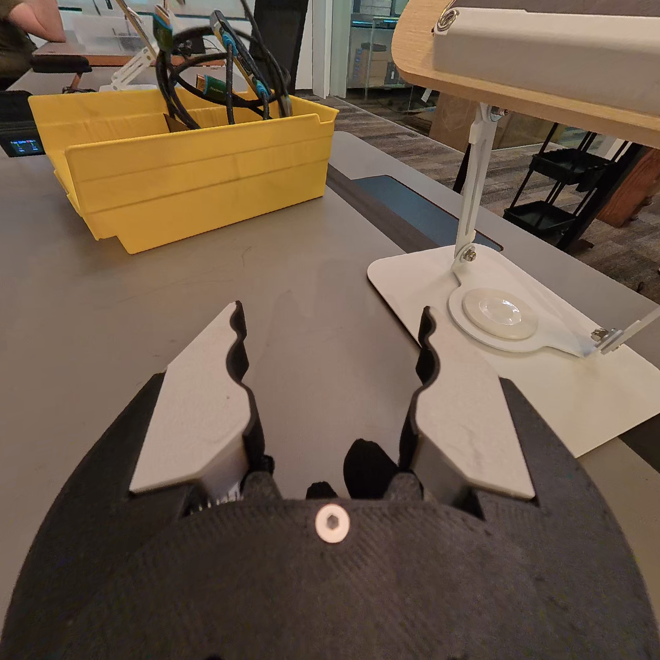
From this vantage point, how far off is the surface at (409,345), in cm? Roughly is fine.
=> Approximately 23 cm
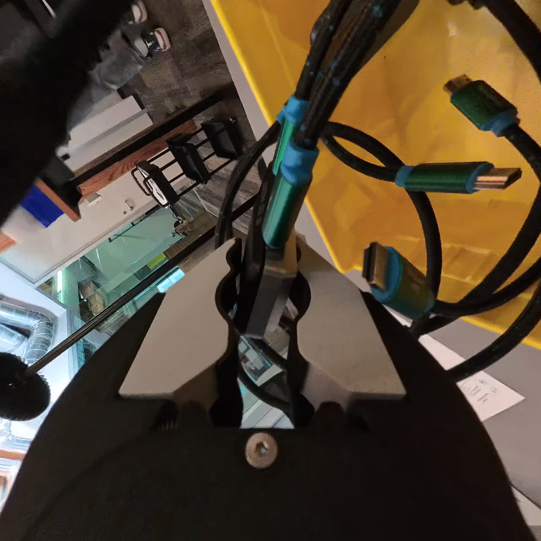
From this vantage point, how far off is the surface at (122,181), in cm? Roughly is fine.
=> Approximately 332 cm
